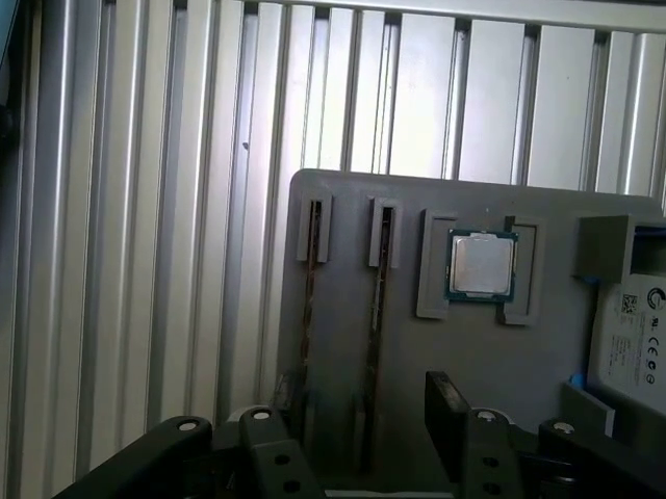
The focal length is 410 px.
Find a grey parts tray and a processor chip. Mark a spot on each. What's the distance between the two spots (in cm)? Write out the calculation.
Grey parts tray: pixel (510, 353), depth ≈ 22.5 cm
Processor chip: pixel (482, 262), depth ≈ 21.0 cm
Offset across the image ≈ 5.5 cm
Depth offset = 22.5 - 21.0 = 1.5 cm
Total distance = √(offset across the image² + depth offset²) = √(5.5² + 1.5²) = 5.7 cm
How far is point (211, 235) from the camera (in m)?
0.228
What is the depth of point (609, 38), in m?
0.223
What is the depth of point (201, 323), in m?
0.230
